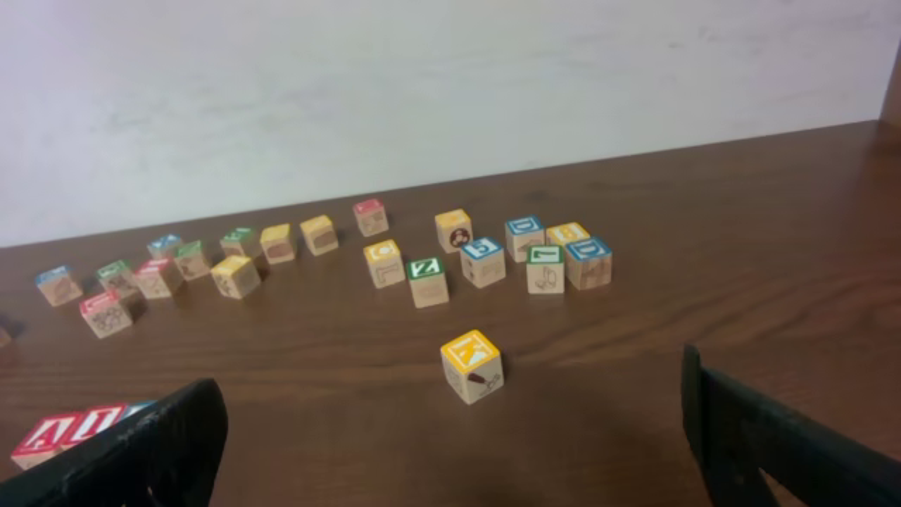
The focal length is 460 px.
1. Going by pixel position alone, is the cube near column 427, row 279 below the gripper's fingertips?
no
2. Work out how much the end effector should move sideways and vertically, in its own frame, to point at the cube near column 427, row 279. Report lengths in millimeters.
18 left and 109 down
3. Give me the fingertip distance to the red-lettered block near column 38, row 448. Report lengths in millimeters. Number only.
324
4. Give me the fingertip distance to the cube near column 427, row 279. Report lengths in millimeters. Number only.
288
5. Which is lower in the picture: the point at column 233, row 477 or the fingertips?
the point at column 233, row 477
